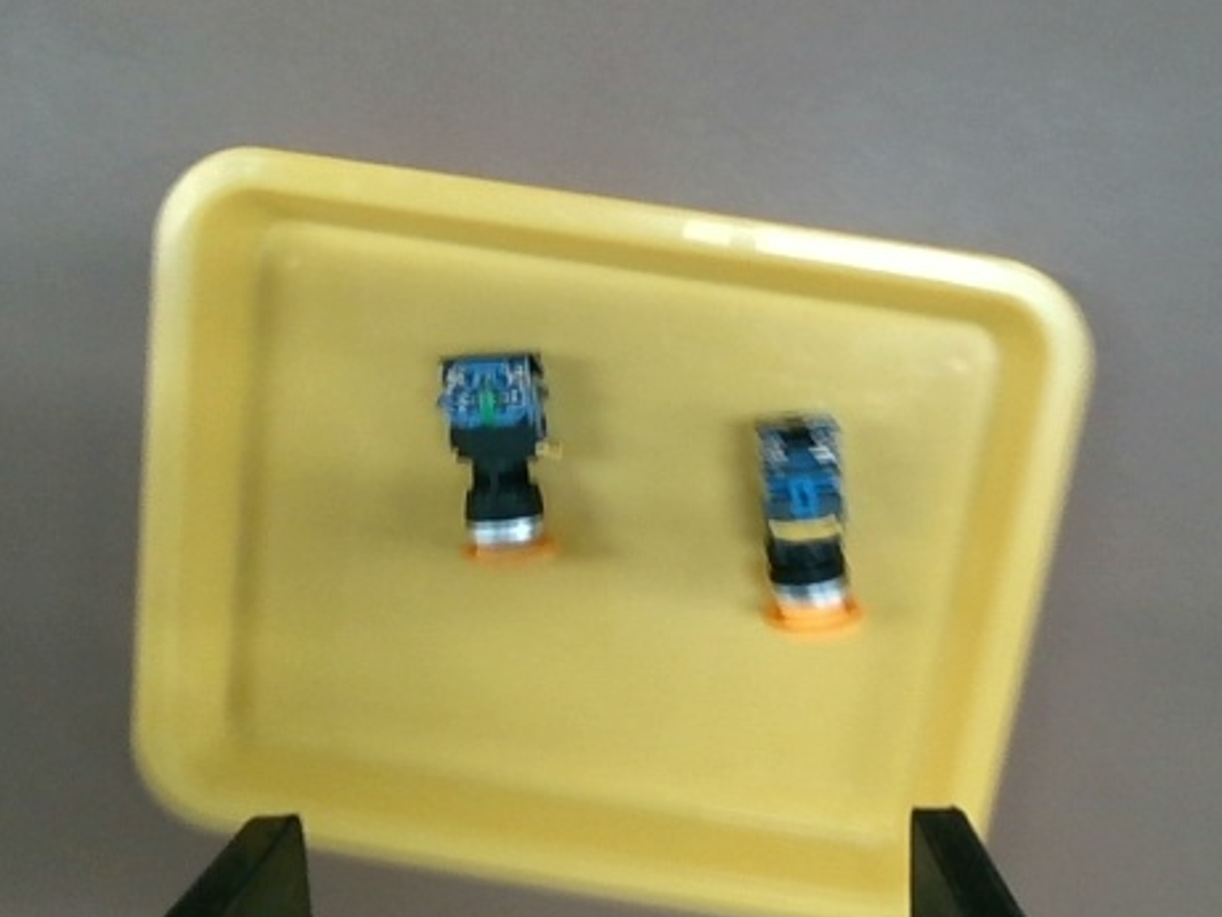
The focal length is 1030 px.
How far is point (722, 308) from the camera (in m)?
0.384
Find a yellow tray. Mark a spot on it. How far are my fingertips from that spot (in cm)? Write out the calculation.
Where the fingertips would meet: at (609, 828), depth ≈ 16.4 cm
Yellow tray: at (592, 716), depth ≈ 41.9 cm
Ahead = object depth - fingertip depth = 41.9 - 16.4 = 25.5 cm
Right of the fingertips ≈ -2.4 cm
Down from the fingertips ≈ 4.7 cm
Total distance = √(ahead² + right² + down²) = √(25.5² + (-2.4)² + 4.7²) = 26.0 cm
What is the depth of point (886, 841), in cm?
41.9
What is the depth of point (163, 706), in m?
0.401
